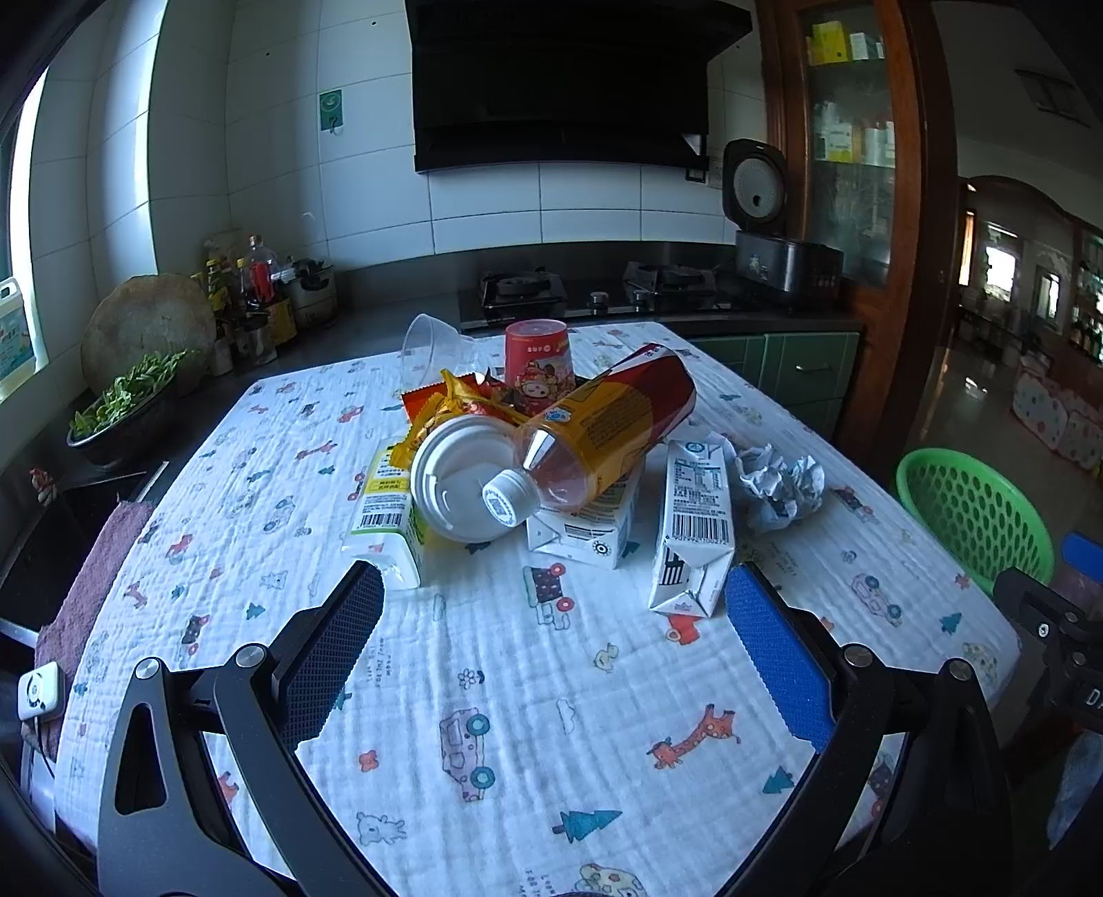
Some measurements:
Input: How wide is the plastic bottle at pixel column 595, row 434, so I know how far to open the claw?
(1) 2.4 inches (2) 3.9 inches (3) 6.3 inches
Output: (1)
Input: Depth estimate for the plastic bottle at pixel column 595, row 434, please.
(1) 4.6 inches (2) 2.1 inches (3) 21.5 inches (4) 9.9 inches
Output: (4)
Input: how far away is the red cup at pixel column 538, row 347 from the camera in this shot
(1) 14.2 inches (2) 23.4 inches
Output: (1)
